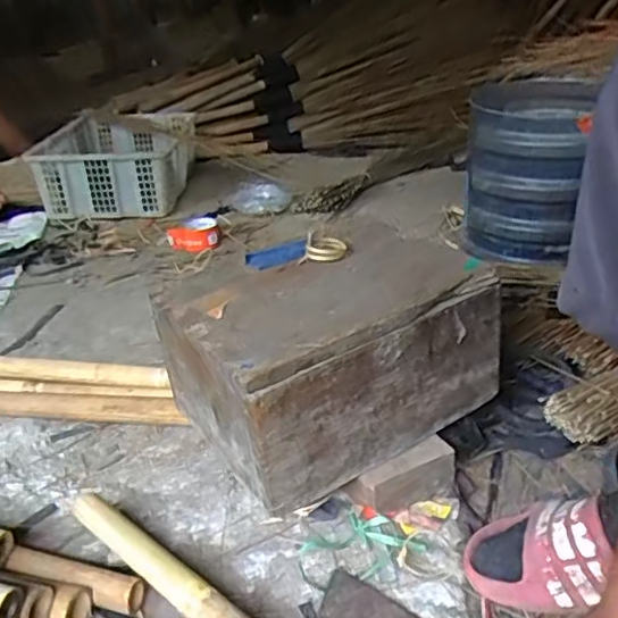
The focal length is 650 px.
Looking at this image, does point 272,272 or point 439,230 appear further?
point 439,230

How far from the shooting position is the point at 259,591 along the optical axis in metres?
0.596

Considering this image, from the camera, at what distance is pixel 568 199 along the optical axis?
95.9 centimetres

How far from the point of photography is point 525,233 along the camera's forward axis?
100.8cm

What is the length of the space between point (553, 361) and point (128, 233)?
92.7cm

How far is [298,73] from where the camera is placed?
211.9 centimetres

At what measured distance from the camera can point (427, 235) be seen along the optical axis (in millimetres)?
1315

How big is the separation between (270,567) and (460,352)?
28.2 cm

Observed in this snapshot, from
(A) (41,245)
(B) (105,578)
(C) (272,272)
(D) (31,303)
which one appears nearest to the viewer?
(B) (105,578)

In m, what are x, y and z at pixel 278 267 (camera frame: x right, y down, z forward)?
(-0.033, -0.045, 0.710)

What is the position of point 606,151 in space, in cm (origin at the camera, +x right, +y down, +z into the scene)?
(24.4, -12.9, 53.5)

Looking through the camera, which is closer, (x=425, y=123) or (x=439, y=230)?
(x=439, y=230)

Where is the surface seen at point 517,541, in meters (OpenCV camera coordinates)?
(0.192, 0.214, 0.599)

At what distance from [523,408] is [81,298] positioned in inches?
29.12

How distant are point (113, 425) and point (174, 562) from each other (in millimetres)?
267

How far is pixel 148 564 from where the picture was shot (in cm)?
58.1

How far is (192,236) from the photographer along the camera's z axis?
1.298 metres

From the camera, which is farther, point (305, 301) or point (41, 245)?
point (41, 245)

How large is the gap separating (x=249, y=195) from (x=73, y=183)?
0.376 metres

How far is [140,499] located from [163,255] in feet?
2.180

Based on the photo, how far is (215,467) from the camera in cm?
74.5

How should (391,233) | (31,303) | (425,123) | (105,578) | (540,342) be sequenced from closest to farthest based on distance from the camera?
(105,578), (391,233), (540,342), (31,303), (425,123)

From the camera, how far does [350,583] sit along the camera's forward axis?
0.585 metres
